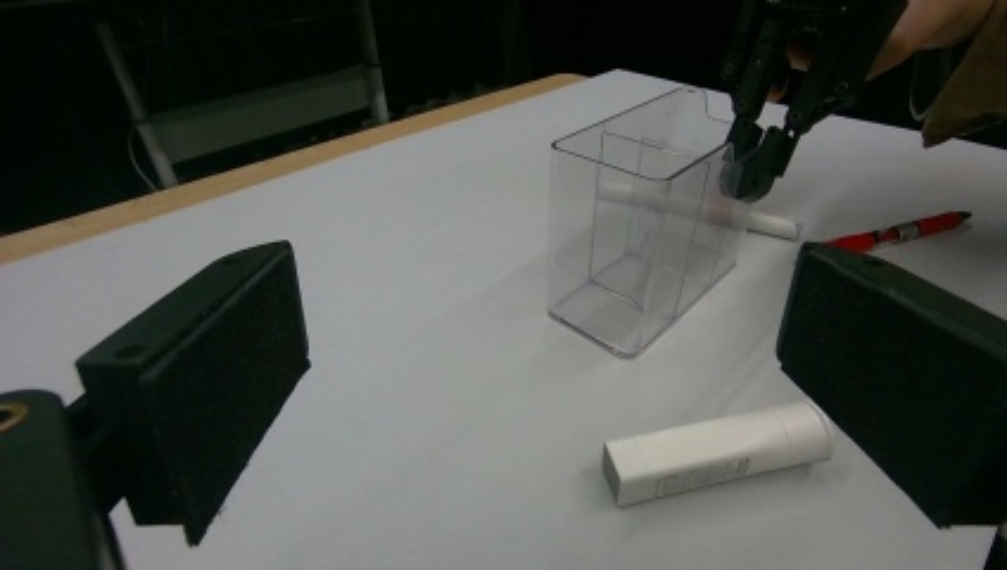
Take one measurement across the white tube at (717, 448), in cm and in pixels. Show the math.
Physical span: about 2.3 cm
Endpoints: (712, 422), (724, 480)
Span in pixels = sqrt((724 - 712)^2 + (480 - 422)^2) = 59 px
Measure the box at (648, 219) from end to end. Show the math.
Physical span: about 13.7 cm
Endpoints: (648, 103), (648, 345)
Span in pixels = 345 - 103 = 242 px
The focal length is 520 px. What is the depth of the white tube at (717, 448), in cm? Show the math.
Depth = focal length * physical span / span in pixels = 520 * 2.3 / 59 = 20.3 cm
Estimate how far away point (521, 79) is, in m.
1.63
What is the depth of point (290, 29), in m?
1.92
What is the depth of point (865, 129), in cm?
51.6
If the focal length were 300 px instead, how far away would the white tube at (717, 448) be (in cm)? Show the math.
Depth = focal length * physical span / span in pixels = 300 * 2.3 / 59 = 11.7 cm
